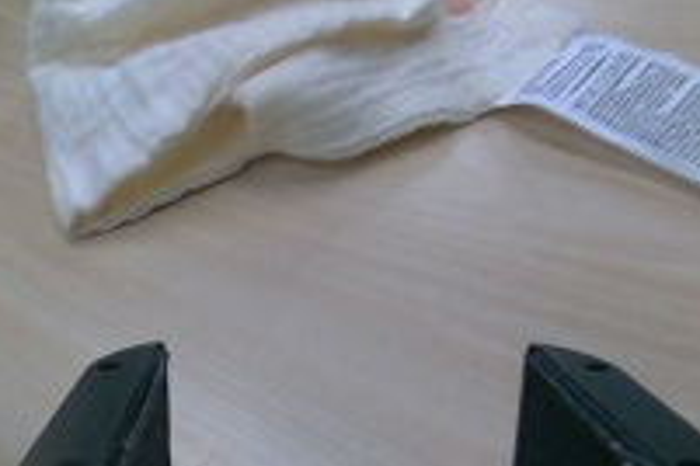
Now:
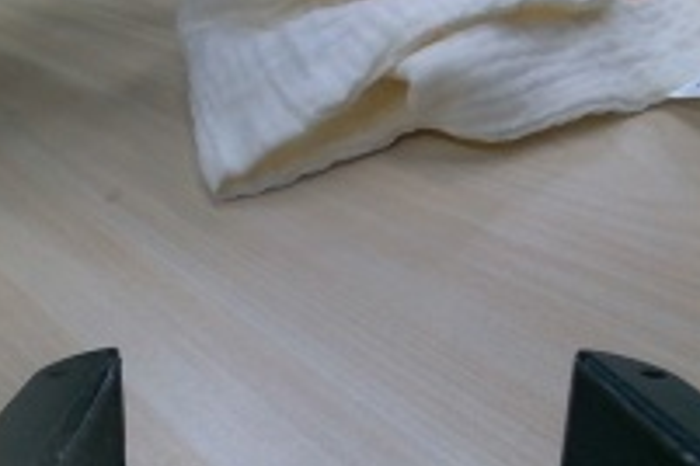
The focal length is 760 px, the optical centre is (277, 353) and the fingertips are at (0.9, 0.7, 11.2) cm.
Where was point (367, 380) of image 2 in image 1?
[219, 403]
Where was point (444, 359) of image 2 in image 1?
[292, 374]
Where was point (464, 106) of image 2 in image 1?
[302, 127]
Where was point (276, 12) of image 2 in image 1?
[121, 50]
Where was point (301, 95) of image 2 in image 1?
[143, 128]
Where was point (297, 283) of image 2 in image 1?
[151, 313]
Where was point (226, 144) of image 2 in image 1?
[76, 182]
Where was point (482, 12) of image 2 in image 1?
[311, 36]
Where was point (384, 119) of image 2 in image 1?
[230, 146]
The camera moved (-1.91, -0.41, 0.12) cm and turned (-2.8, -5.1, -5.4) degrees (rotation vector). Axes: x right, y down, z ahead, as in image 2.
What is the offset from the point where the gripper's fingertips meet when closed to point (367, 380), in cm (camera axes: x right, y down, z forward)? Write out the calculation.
In image 1: (219, 403)
Lens distortion: small
Corrected for the turn = (219, 403) rotated by (2.8, 5.1, 5.4) degrees = (284, 363)
Parallax in x = 284 - 367 = -83 px
Pixels from centre = 284 - 277 = 7 px
Depth = (focal length * move right - pixels from centre * move ahead) / parallax = (760 * (-1.91) - 7 * 0.12) / (-83) = (-1451.6 - 0.84) / (-83) = -1452.44 / (-83) = 17.5 cm
Right of the camera = (x - centre x) * depth / focal length = (367 - 277) * 17.5 / 760 = 2.1 cm
Down from the camera = (y - centre y) * depth / focal length = (380 - 353) * 17.5 / 760 = 0.6 cm
From the fingertips = (right, down, depth) - fingertips = (2.1, 0.6, 17.5) - (0.9, 0.7, 11.2) = (1.2, -0.1, 6.3) cm
If I closed now, would that point be between the fingertips? no
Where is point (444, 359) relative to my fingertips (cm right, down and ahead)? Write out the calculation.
In image 1: (292, 374)
Lens distortion: small
Corrected for the turn = (292, 374) rotated by (2.8, 5.1, 5.4) degrees = (360, 341)
Parallax in x = 360 - 444 = -84 px
Pixels from centre = 360 - 277 = 83 px
Depth = (focal length * move right - pixels from centre * move ahead) / parallax = (760 * (-1.91) - 83 * 0.12) / (-84) = (-1451.6 - 9.96) / (-84) = -1461.56 / (-84) = 17.4 cm
Right of the camera = (x - centre x) * depth / focal length = (444 - 277) * 17.4 / 760 = 3.8 cm
Down from the camera = (y - centre y) * depth / focal length = (359 - 353) * 17.4 / 760 = 0.1 cm
From the fingertips = (right, down, depth) - fingertips = (3.8, 0.1, 17.4) - (0.9, 0.7, 11.2) = (2.9, -0.6, 6.2) cm
If I closed now, would that point be between the fingertips? no
